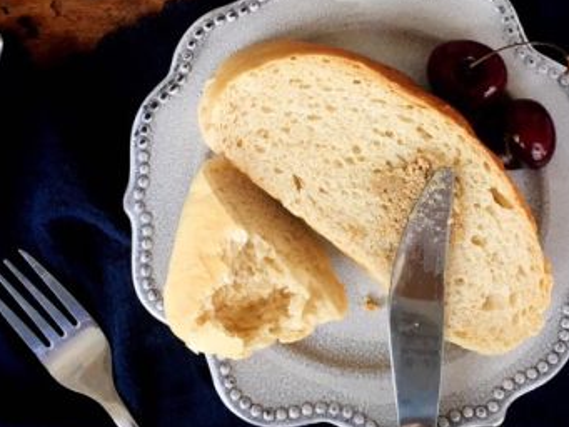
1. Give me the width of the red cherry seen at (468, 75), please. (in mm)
25 mm
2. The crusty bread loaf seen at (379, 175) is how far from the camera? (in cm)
63.6 cm
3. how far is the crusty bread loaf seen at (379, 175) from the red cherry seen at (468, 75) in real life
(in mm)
50 mm
